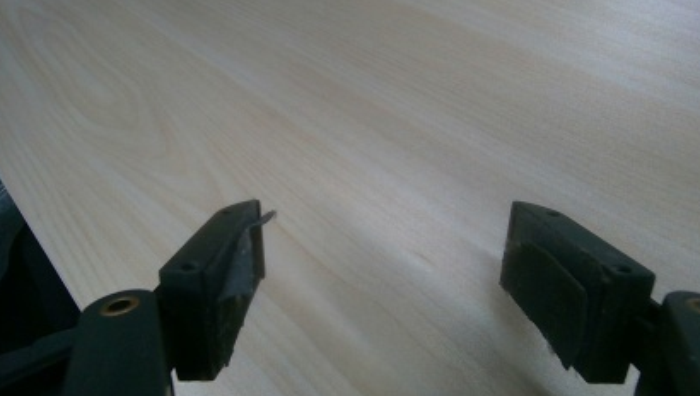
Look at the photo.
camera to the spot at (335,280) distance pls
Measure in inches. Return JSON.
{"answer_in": 5.1}
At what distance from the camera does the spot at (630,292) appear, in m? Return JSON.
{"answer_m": 0.062}
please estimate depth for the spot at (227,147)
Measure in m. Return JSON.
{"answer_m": 0.165}
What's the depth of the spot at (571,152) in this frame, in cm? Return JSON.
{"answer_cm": 13.2}
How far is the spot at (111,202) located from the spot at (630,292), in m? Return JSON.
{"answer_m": 0.186}
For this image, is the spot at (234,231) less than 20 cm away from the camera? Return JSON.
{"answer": true}
